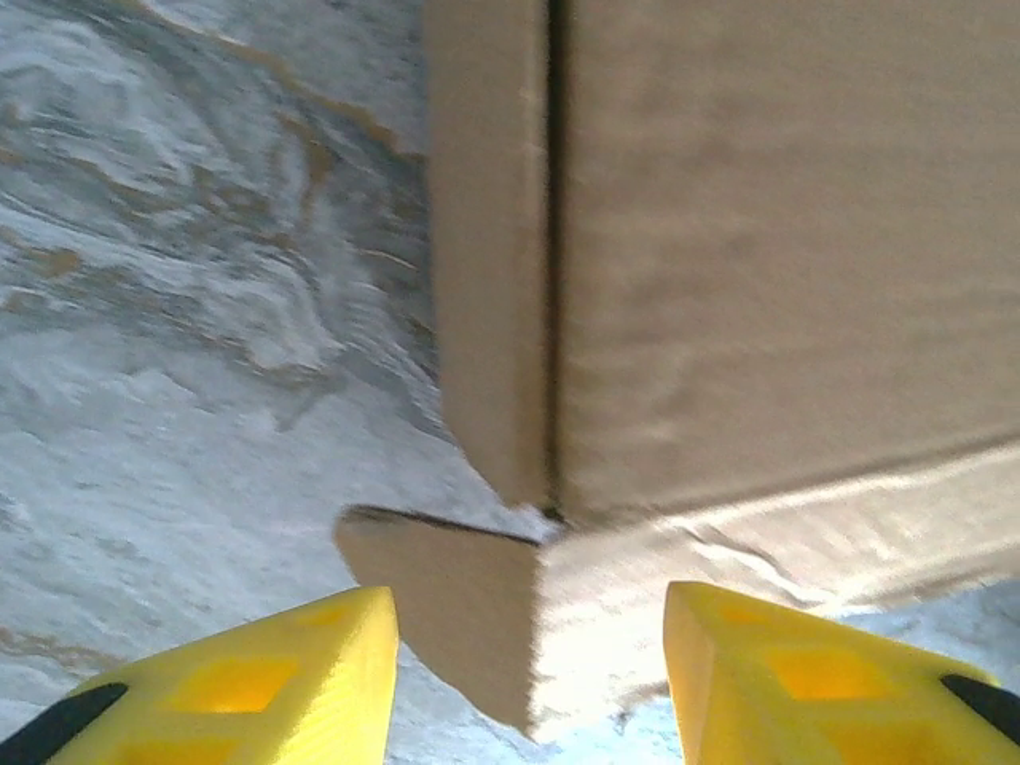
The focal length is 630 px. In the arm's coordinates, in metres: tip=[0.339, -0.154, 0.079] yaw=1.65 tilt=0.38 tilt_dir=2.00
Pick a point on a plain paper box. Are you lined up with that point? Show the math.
Plain paper box: pixel (727, 219)
Where the gripper would land: (520, 607)
Error right in the picture ≈ 0.033 m
Error up in the picture ≈ 0.057 m
Picture right, in the arm's axes = (cos(yaw), sin(yaw)) = (cos(1.65), sin(1.65)) = (-0.079, 0.997)
Picture up, in the arm's axes = (-sin(yaw), cos(yaw)) = (-0.997, -0.079)
Move = error right * picture right + error up * picture up = 0.033 * (-0.079, 0.997) + 0.057 * (-0.997, -0.079) = (-0.059, 0.028) m
Goal = tip + move = (0.339, -0.154) + (-0.059, 0.028) = (0.280, -0.126) m
Length of the move = sqrt((-0.059)^2 + 0.028^2) = 0.065 m
Lined up (within 0.02 m)? 0.065 >= 0.02, so no
